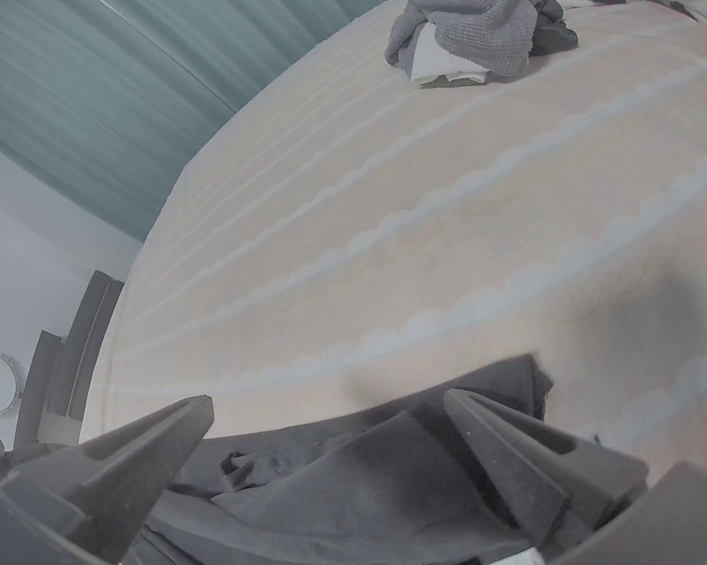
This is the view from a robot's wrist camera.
From where the picture was taken, pixel (546, 374) is about 9 cm away.
Comparing pixel (340, 426) with pixel (387, 191), the object at greater depth is pixel (387, 191).
Of the two, pixel (298, 106) and pixel (247, 457), the one nearest the camera is pixel (247, 457).
Of the two, pixel (367, 334) and pixel (543, 391), the one nearest the camera is pixel (543, 391).
Pixel (543, 391) and pixel (367, 334) are 9 cm apart.
